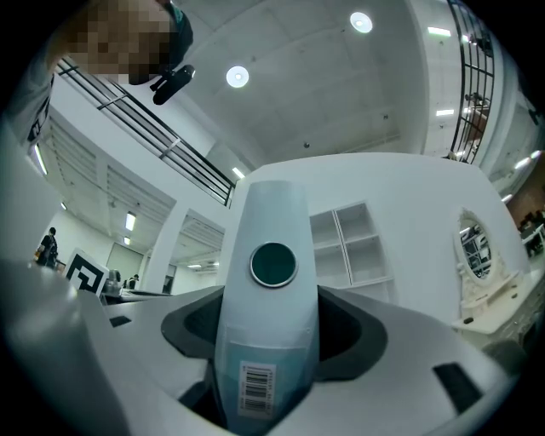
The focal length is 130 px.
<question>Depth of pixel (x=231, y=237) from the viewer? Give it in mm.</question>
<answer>2044</answer>
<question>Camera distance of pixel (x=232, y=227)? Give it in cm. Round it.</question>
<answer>214</answer>
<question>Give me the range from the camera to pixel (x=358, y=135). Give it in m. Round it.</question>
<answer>3.21</answer>
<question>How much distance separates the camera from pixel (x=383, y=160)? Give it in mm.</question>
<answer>1212</answer>
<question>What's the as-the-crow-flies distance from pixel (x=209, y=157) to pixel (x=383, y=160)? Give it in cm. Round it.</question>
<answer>384</answer>
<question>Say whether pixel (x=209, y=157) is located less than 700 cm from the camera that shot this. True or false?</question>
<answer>True</answer>
